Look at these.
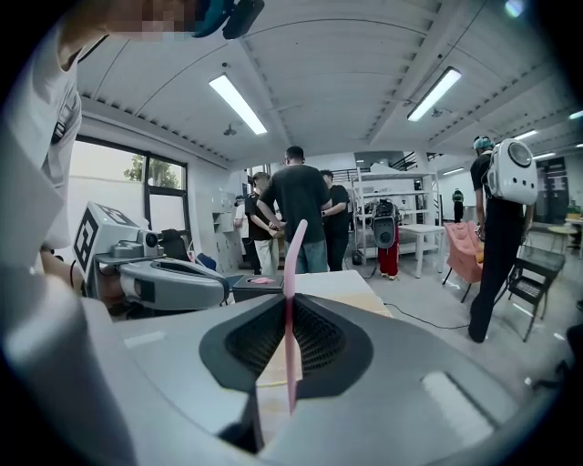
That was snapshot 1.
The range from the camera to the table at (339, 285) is sixty-two centimetres.
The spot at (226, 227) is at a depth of two hundred ninety-nine centimetres.
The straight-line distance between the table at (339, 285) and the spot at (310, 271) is fifty-seven centimetres.
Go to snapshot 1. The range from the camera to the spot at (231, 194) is three hundred twenty-three centimetres.
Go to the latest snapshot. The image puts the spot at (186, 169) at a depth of two hundred sixty centimetres.
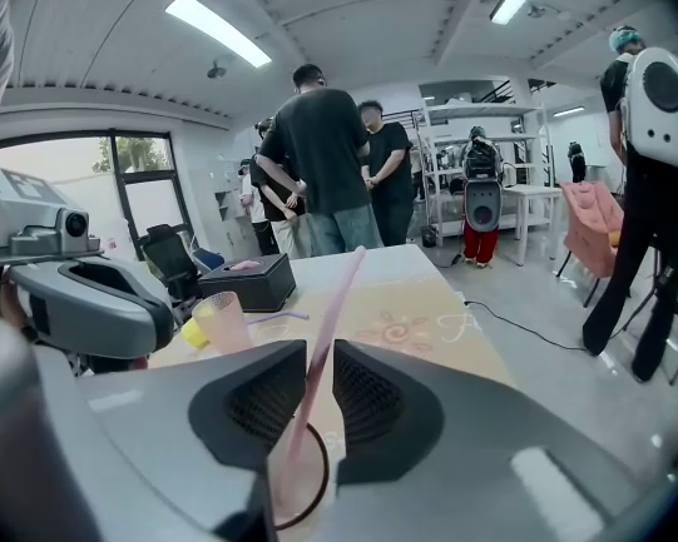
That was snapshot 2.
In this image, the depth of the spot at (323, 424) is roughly eighteen centimetres.
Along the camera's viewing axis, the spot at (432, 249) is two hundred forty-seven centimetres out.
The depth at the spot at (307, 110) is seventy-four centimetres.
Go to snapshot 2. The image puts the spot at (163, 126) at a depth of one hundred sixty-five centimetres.
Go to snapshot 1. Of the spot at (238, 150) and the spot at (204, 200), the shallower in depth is the spot at (204, 200).
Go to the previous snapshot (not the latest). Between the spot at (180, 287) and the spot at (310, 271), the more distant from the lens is the spot at (310, 271).
